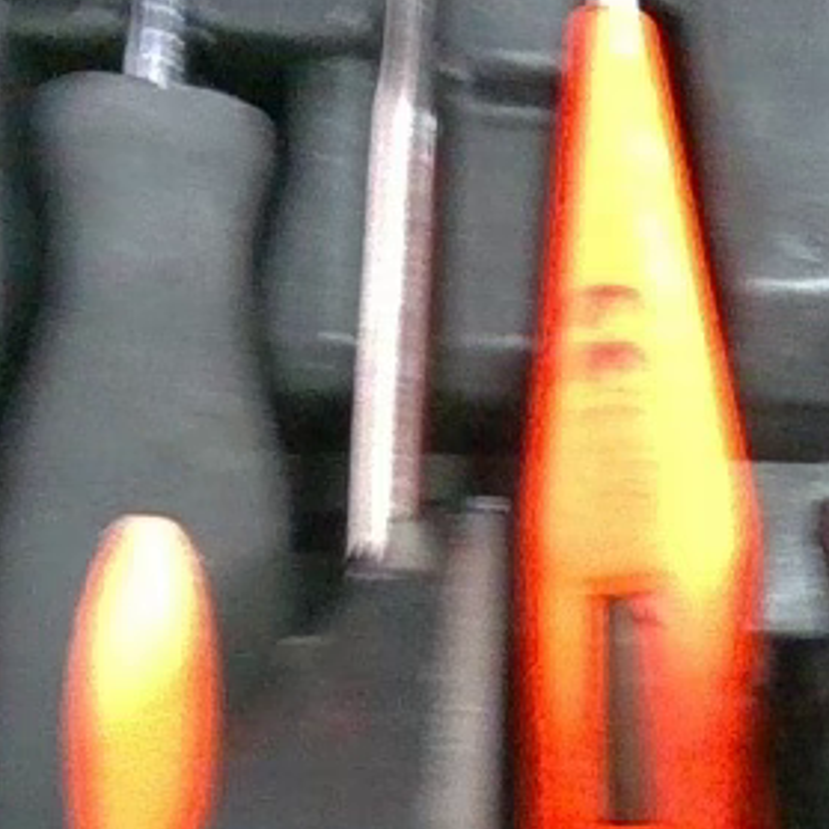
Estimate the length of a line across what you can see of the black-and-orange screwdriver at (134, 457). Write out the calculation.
True size: about 2.0 cm
Opposite edges: (2, 441), (282, 476)
Apparent size = sqrt((282 - 2)^2 + (476 - 441)^2) = 282 px
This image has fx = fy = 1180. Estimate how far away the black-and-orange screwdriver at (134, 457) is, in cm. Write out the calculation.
Depth = focal length * true size / apparent size = 1180 * 2.0 / 282 = 8.4 cm
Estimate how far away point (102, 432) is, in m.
0.08
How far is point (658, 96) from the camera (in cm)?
10.1
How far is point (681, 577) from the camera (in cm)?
7.9
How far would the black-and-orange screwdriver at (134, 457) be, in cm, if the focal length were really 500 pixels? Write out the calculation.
Depth = focal length * true size / apparent size = 500 * 2.0 / 282 = 3.5 cm
